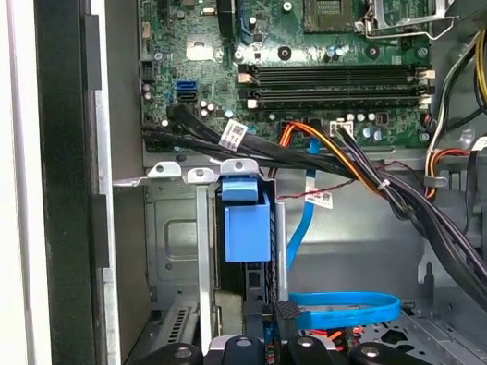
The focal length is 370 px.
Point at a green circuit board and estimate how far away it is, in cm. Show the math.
Location: (184, 44)
Edges: (140, 49), (429, 49)
Size in pixels = 429 - 140 = 289 px
True size ≈ 24.2 cm
Depth = focal length · true size / size in pixels = 370 · 24.2 / 289 = 31.0 cm
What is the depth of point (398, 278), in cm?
33.2
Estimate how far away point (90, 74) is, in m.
0.154
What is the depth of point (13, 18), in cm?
31.8
